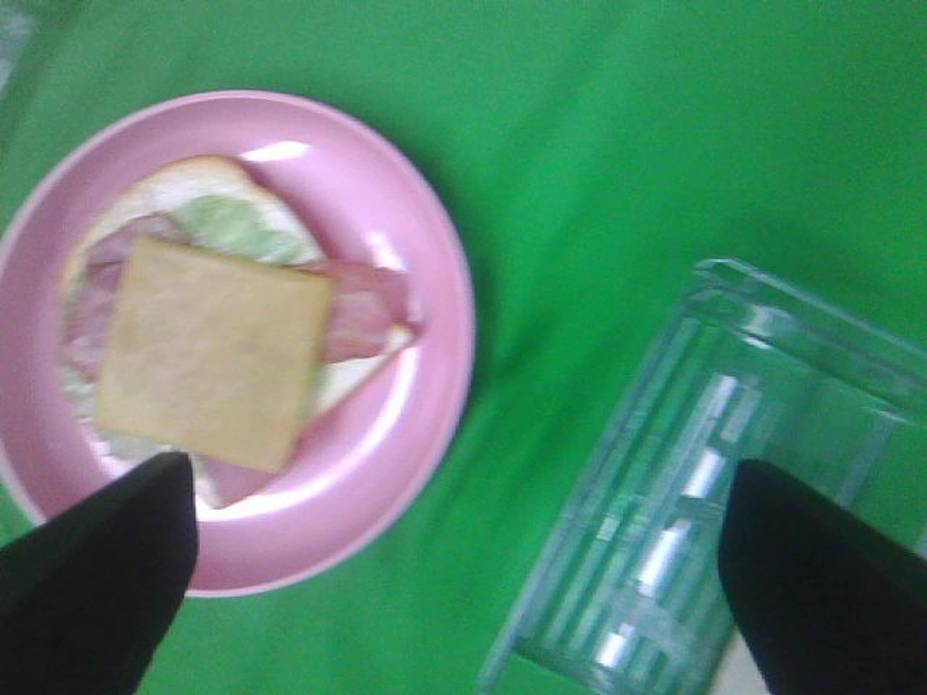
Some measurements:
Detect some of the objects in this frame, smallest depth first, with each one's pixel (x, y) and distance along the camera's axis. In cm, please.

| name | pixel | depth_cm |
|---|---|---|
| sandwich | [204, 317] | 30.0 |
| clear glass container | [623, 594] | 32.7 |

